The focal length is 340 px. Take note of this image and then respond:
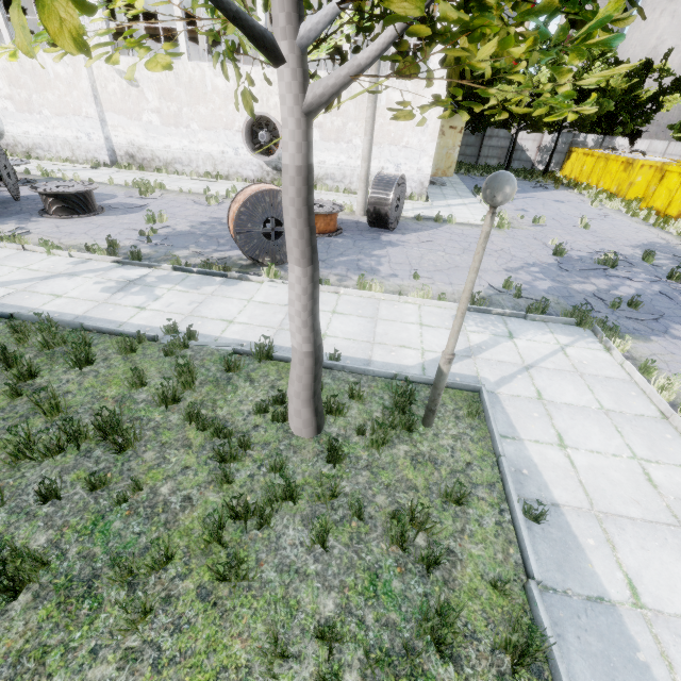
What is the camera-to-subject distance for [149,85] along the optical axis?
1798cm

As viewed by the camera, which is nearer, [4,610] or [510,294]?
[4,610]

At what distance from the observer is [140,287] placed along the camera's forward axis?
8.18 metres

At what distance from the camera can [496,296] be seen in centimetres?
923

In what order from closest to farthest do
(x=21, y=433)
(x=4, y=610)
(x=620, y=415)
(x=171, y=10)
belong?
(x=4, y=610)
(x=21, y=433)
(x=620, y=415)
(x=171, y=10)

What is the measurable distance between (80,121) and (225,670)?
87.2ft

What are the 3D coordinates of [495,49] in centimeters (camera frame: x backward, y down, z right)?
(-212, -181, 97)

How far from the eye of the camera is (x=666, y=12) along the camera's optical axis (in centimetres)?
7394

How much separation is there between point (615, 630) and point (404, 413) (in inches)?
120

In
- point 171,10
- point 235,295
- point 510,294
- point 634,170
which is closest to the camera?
point 235,295

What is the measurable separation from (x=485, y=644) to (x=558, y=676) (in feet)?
1.82

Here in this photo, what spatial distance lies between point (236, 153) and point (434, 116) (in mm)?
10730

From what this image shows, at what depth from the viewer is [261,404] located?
16.8 ft

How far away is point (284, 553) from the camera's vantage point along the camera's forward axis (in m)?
3.54

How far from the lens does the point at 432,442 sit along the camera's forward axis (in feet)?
16.1

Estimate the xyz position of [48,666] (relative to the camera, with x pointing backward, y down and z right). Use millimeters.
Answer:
(-2727, 2612, -2339)

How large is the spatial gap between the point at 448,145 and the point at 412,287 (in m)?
19.6

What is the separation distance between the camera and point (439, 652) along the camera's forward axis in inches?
115

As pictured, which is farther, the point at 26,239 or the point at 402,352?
the point at 26,239

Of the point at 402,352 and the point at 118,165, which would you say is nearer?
the point at 402,352

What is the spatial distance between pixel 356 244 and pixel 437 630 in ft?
35.5

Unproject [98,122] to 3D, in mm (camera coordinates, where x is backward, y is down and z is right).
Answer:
(-19391, -12392, -13786)

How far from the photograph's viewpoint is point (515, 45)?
7.44 feet
